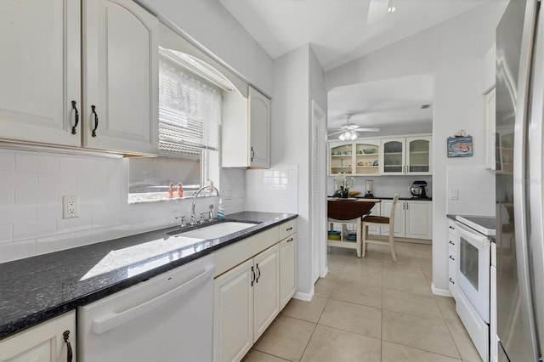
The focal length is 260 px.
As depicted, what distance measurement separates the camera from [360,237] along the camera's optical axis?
416cm

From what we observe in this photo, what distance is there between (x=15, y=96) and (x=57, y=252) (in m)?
0.73

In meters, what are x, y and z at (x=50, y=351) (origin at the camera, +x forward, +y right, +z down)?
(0.72, -0.62, 0.48)

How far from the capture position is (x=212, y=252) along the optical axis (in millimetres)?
1398

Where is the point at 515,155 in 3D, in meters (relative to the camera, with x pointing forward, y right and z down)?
(0.62, 0.59, -0.06)

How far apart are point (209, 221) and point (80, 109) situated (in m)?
1.34

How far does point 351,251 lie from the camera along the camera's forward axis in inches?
177

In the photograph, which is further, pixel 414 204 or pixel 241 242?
pixel 414 204

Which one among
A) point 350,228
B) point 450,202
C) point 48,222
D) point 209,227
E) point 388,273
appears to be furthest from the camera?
point 350,228

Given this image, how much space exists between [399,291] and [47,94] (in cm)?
335

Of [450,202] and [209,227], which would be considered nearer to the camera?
[209,227]

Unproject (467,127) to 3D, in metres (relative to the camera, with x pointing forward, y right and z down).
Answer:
(2.71, 2.07, -0.56)

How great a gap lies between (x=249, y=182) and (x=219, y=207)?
2.03ft

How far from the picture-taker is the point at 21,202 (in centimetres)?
114

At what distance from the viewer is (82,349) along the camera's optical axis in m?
0.79

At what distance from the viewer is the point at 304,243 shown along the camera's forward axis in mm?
2707

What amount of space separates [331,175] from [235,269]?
489 cm

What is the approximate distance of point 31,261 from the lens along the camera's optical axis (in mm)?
1101

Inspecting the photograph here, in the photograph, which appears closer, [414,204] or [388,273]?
[388,273]

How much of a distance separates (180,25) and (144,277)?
58.9 inches

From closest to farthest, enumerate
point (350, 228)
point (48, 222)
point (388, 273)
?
point (48, 222)
point (388, 273)
point (350, 228)

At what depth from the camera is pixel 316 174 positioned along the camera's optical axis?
3.09 metres

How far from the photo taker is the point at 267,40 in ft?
8.30
